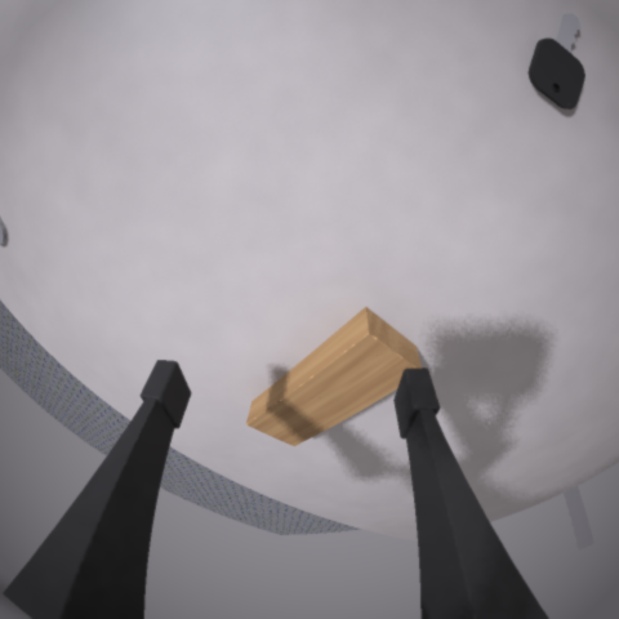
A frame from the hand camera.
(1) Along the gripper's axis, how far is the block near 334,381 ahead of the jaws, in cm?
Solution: Approx. 2.3 centimetres.
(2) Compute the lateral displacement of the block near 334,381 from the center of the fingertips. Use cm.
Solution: Right 1.7 centimetres.
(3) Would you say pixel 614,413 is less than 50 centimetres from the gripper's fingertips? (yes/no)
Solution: Yes.
